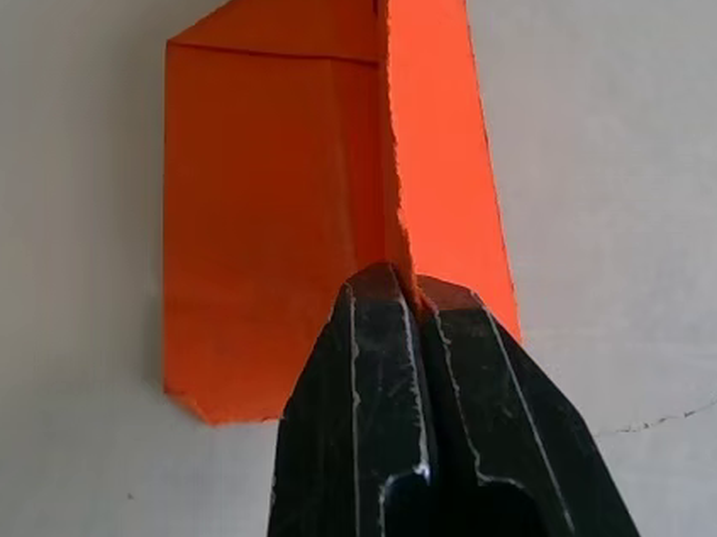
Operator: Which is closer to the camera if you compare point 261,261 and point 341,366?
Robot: point 341,366
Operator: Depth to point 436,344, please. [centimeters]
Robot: roughly 7.3 cm
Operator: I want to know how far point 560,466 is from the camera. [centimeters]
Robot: roughly 6.2 cm
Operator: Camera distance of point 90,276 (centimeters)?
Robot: roughly 12.1 cm
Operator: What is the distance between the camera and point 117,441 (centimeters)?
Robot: roughly 11.3 cm
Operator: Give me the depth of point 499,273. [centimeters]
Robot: roughly 13.3 cm
